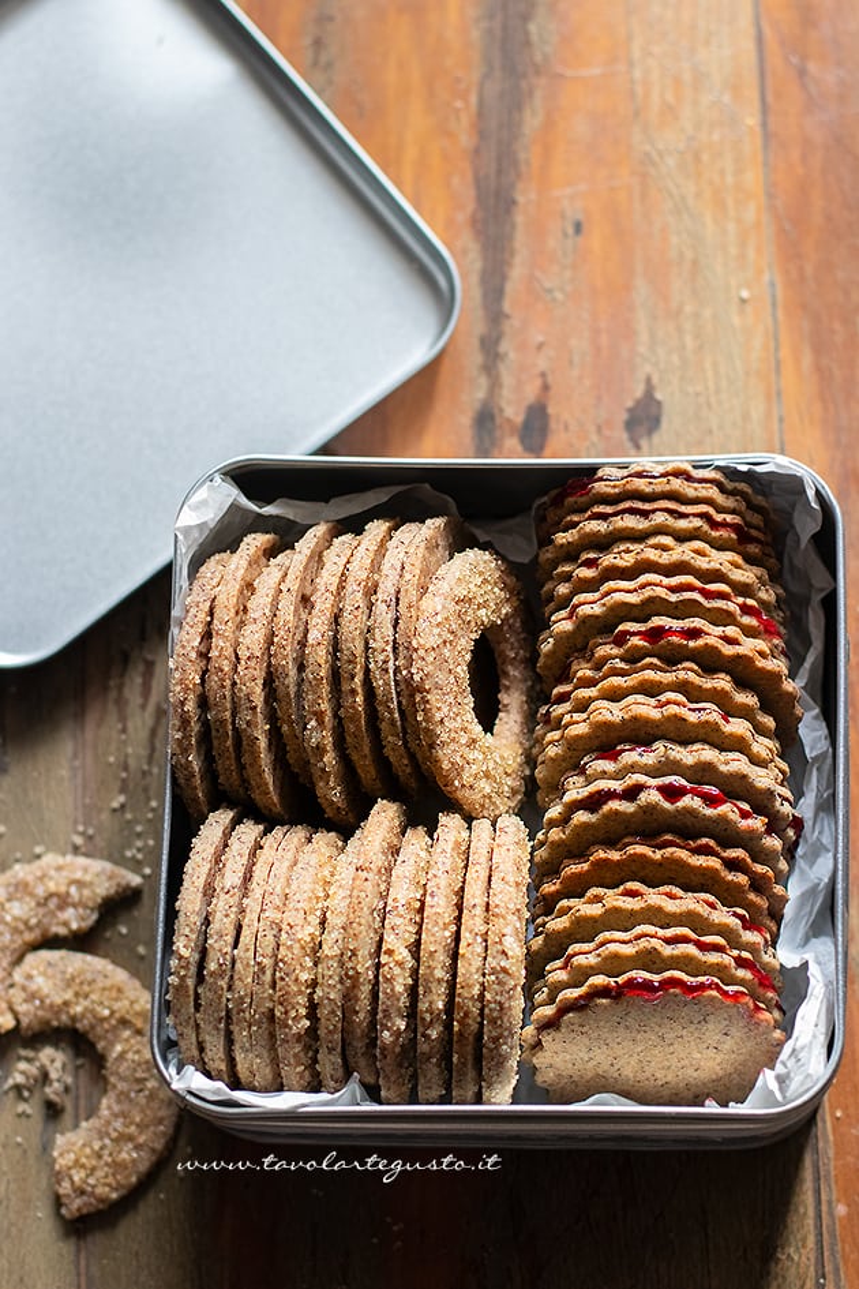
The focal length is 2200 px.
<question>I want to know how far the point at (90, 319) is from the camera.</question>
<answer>~27.3 inches</answer>
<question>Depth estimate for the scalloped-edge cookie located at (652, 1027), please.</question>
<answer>~22.4 inches</answer>
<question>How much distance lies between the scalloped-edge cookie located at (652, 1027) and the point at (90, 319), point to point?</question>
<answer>~11.4 inches</answer>
